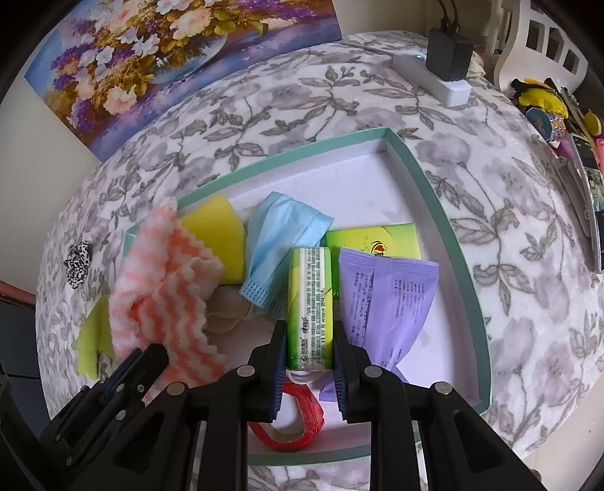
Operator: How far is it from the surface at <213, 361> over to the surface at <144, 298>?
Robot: approximately 65 mm
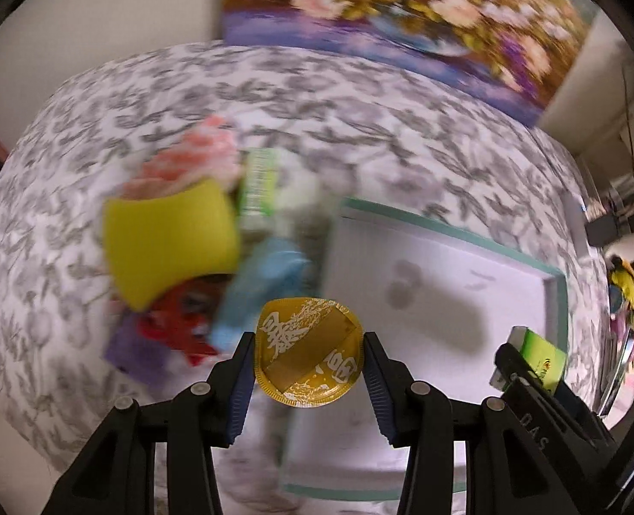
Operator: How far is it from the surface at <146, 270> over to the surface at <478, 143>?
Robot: approximately 402 mm
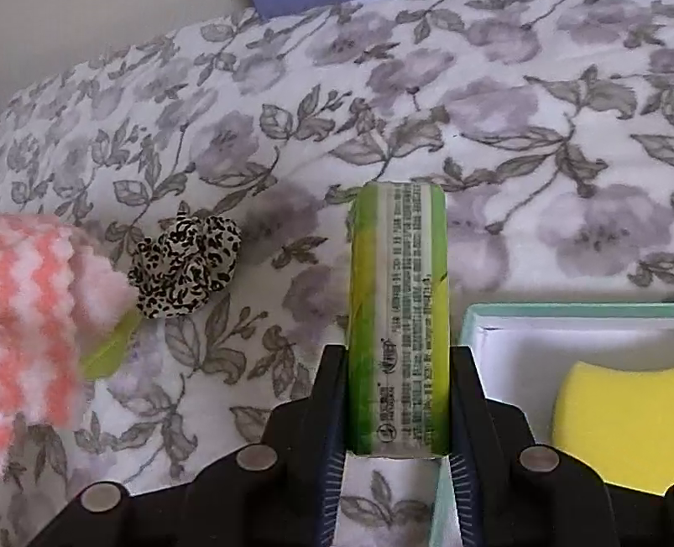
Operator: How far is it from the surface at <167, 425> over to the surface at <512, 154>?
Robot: approximately 275 mm
